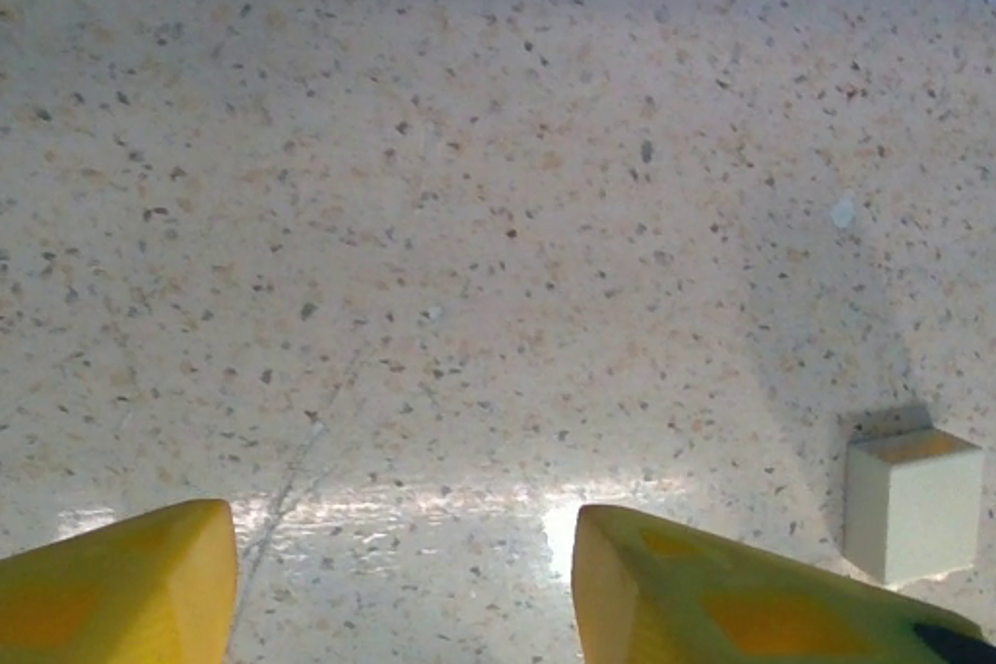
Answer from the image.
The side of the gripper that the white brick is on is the right.
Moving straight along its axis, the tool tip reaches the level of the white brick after 9.4 centimeters.
